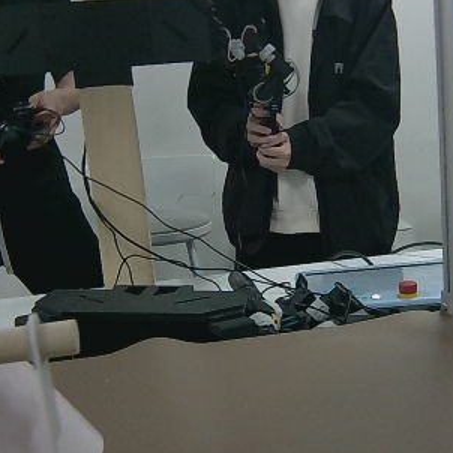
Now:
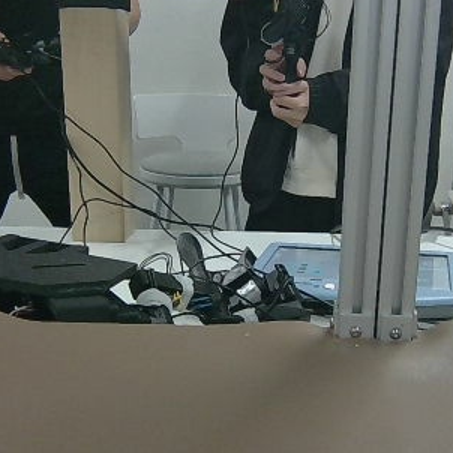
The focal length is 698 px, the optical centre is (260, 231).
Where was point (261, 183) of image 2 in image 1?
[251, 227]
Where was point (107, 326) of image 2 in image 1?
[270, 337]
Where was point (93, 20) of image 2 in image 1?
[109, 96]
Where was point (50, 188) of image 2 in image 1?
[39, 257]
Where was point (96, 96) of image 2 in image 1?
[119, 163]
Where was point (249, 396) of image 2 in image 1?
[426, 361]
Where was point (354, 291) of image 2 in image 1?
out of view
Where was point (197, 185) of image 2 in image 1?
[160, 242]
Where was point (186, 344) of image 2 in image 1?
[343, 338]
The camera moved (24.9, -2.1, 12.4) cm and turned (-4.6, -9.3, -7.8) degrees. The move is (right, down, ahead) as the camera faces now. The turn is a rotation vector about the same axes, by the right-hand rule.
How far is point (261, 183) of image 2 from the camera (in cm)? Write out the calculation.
In image 1: (251, 227)
Lens distortion: small
Without the rotation = (251, 227) rotated by (4.6, 9.3, 7.8) degrees = (369, 177)
Parallax in x = 369 - 261 = 108 px
Pixels from centre = 369 - 260 = 109 px
Depth = (focal length * move right - pixels from centre * move ahead) / parallax = (698 * 24.9 - 109 * 12.4) / 108 = (17380.2 - 1351.6) / 108 = 16028.6 / 108 = 148.4 cm
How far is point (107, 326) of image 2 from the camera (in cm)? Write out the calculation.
In image 1: (270, 337)
Lens distortion: small
Without the rotation = (270, 337) rotated by (4.6, 9.3, 7.8) degrees = (373, 289)
Parallax in x = 373 - 107 = 266 px
Pixels from centre = 373 - 260 = 113 px
Depth = (focal length * move right - pixels from centre * move ahead) / parallax = (698 * 24.9 - 113 * 12.4) / 266 = (17380.2 - 1401.2) / 266 = 15979 / 266 = 60.1 cm
